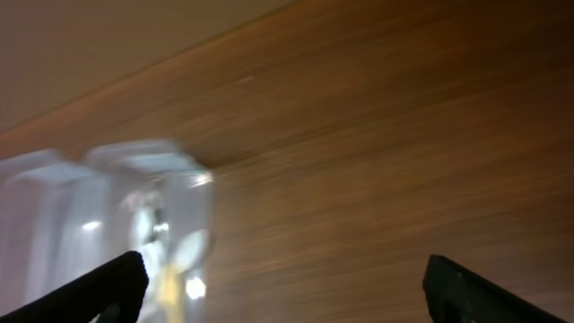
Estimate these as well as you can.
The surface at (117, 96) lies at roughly 0.521 m from the camera.
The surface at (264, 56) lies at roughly 0.454 m from the camera.
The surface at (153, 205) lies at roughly 0.426 m from the camera.
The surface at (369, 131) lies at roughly 0.371 m from the camera.
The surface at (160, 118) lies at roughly 0.477 m from the camera.
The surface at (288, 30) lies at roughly 0.456 m from the camera.
